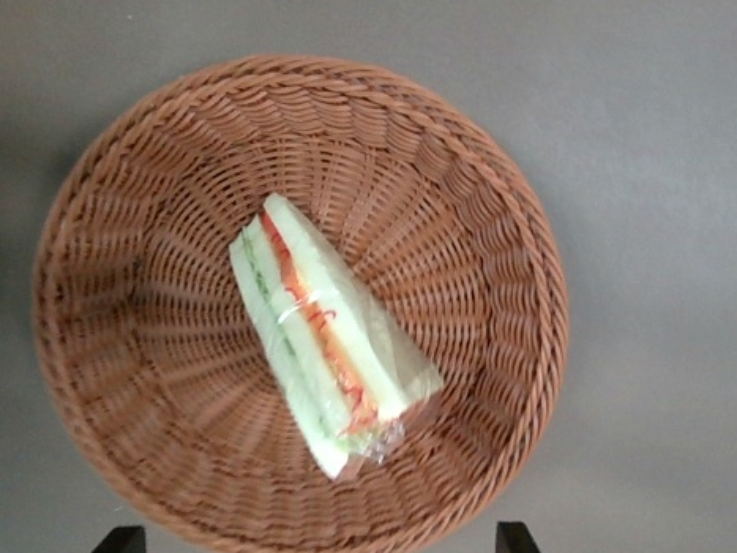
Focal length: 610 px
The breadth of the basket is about 28.8 cm.
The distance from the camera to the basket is 33.6 cm.
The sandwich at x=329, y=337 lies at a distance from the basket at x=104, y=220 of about 15.2 cm.
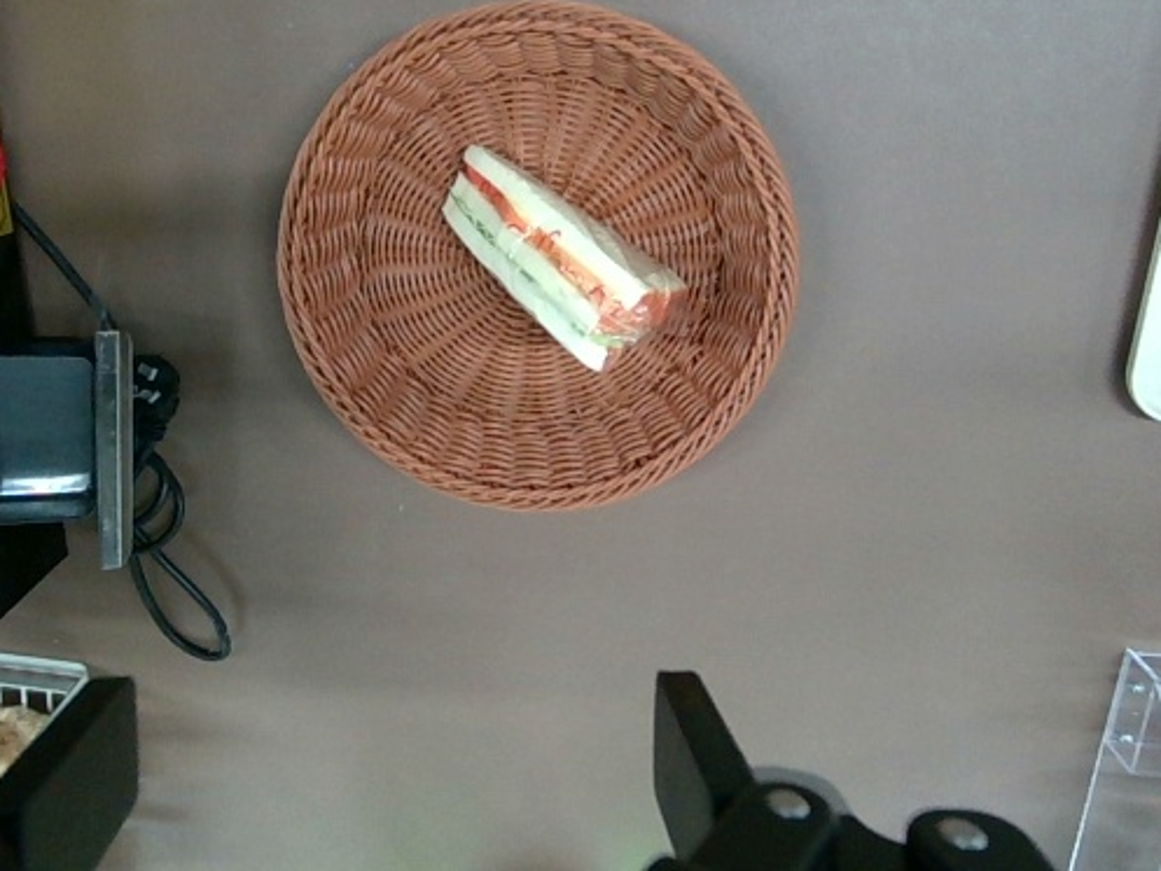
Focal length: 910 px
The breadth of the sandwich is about 5.6 cm.
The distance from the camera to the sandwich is 45.7 cm.
